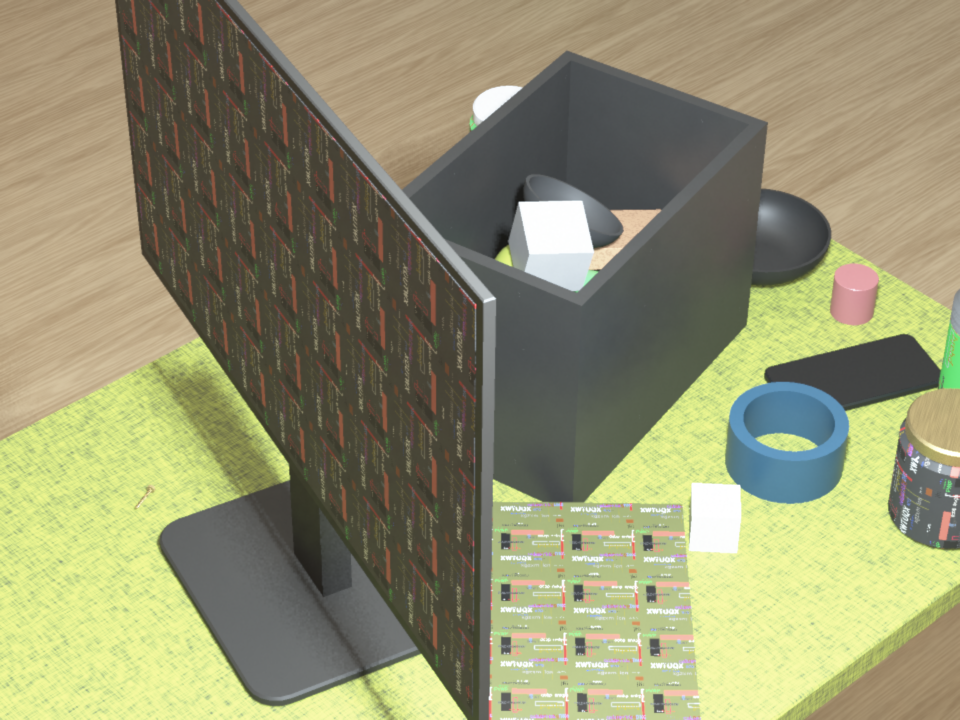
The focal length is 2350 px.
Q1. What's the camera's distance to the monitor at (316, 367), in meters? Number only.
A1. 1.7

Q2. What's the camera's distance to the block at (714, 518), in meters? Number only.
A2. 1.9

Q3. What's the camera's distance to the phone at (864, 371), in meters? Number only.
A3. 2.1

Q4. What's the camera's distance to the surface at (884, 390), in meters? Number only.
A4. 2.0

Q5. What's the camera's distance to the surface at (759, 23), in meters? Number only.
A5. 3.9

